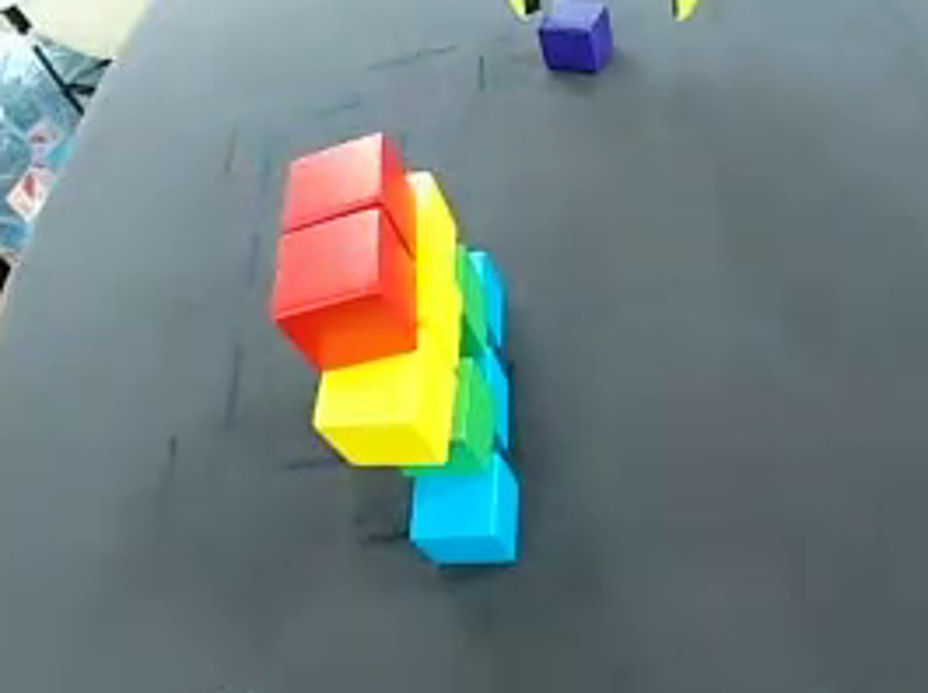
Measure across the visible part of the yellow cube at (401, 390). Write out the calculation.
Real size ~ 3.8 cm
Opposite edges: (320, 390), (453, 390)
Size in the image = 453 - 320 = 133 px
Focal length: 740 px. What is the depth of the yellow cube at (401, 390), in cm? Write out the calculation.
Depth = focal length * real size / size in the image = 740 * 3.8 / 133 = 21.1 cm
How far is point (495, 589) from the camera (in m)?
0.260
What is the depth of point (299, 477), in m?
0.296
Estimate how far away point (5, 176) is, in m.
1.566
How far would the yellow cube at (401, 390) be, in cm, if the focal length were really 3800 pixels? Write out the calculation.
Depth = focal length * real size / size in the image = 3800 * 3.8 / 133 = 108.6 cm
